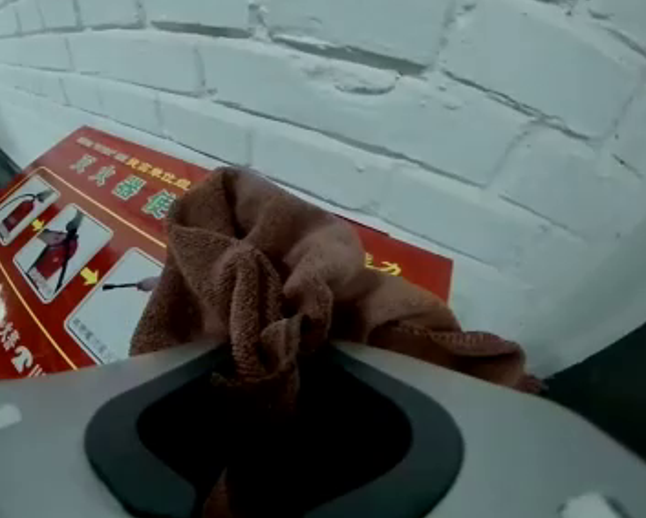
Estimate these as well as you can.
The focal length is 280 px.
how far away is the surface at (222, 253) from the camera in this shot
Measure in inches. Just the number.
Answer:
4.0
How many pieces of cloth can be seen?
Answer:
One piece
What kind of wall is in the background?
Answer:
A white-painted brick wall
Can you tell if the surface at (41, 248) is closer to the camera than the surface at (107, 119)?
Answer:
Yes
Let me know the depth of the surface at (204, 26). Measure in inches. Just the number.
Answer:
5.7
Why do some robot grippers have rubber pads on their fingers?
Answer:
Rubber pads add friction, so the gripper can hold things without them slipping.
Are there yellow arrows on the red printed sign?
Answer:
Yes, the red sign has yellow arrows between its pictures.
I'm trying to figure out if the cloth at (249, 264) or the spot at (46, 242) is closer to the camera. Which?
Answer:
cloth
